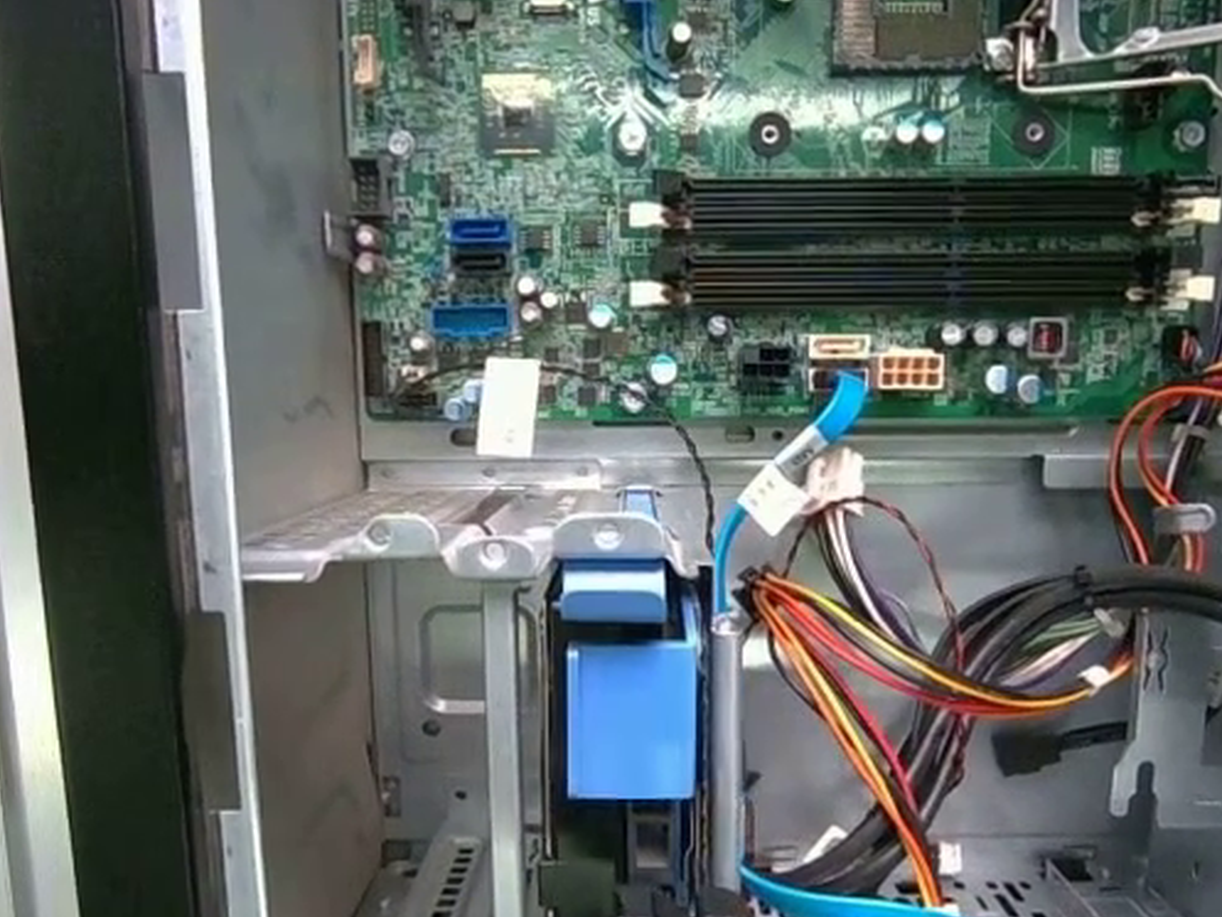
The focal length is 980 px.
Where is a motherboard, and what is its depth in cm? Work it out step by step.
Position in the image: (719, 180)
Edges: (352, 188), (1210, 188)
Size in the image = 1210 − 352 = 858 px
Actual size ≈ 23.7 cm
Distance from the camera = focal length × actual size / size in the image = 980 × 23.7 / 858 = 27.1 cm
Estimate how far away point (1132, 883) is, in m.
0.314
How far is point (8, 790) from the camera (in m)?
0.334
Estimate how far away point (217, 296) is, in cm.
14.0
